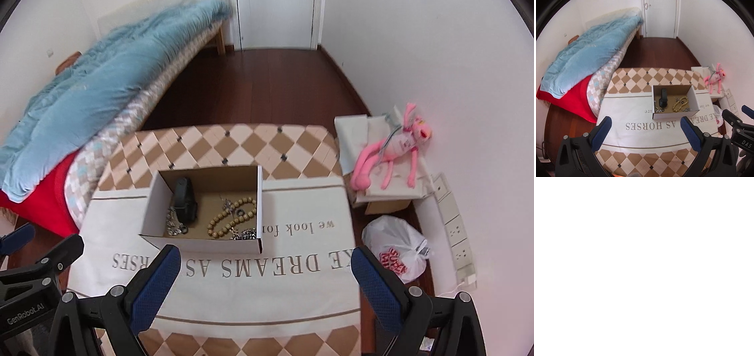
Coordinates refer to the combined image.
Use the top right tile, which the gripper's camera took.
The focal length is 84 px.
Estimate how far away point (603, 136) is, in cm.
8.1
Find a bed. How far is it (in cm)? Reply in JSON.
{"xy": [606, 70], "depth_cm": 50.2}
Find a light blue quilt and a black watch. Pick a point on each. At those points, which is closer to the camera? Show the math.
Light blue quilt: pixel (587, 54), depth: about 38.2 cm
Black watch: pixel (663, 100), depth: about 32.2 cm
Compare the depths: 32.2 < 38.2
Closer: black watch
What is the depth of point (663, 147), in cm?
26.0
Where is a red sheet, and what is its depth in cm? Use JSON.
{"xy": [576, 98], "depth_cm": 38.4}
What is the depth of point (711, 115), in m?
0.309
